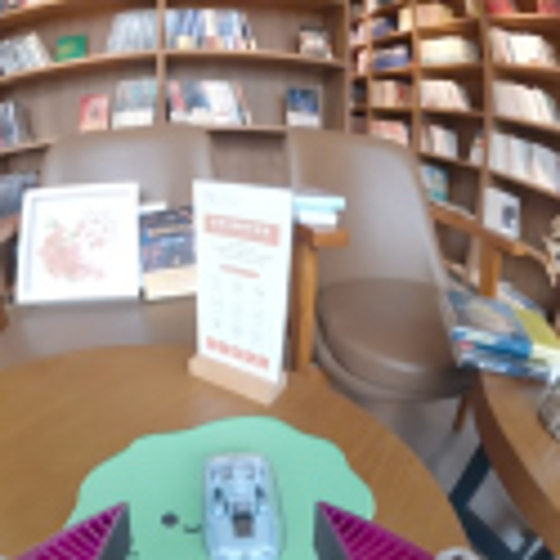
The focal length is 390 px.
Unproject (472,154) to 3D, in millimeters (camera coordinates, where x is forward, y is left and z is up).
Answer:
(2285, -1291, 891)

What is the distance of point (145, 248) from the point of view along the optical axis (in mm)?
874

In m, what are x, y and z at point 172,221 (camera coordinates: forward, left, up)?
(0.907, 0.249, 0.145)

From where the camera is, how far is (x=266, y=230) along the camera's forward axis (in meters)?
0.357

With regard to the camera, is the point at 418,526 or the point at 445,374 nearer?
the point at 418,526

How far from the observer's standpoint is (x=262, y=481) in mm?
280

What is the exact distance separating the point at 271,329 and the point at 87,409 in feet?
0.693

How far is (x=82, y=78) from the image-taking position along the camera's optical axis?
1659mm

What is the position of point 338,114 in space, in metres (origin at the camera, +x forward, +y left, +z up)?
(1.899, -0.321, 0.872)

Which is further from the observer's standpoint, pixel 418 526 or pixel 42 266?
pixel 42 266

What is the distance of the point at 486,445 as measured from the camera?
1.365ft

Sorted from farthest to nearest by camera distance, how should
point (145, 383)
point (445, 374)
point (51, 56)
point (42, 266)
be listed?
point (51, 56) → point (42, 266) → point (445, 374) → point (145, 383)

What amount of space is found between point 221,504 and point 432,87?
9.953ft

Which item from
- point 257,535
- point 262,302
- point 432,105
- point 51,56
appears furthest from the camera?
point 432,105

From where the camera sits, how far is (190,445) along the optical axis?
331 mm

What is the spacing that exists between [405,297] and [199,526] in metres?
0.854

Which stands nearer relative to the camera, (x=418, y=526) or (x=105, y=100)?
(x=418, y=526)

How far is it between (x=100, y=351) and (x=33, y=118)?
1.852 meters

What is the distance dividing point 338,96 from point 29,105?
1.587 meters

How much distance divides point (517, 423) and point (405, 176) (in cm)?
89.6

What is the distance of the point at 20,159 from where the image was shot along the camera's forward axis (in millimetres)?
1696

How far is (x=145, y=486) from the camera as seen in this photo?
279 millimetres

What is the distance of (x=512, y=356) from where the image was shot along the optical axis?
0.507 m
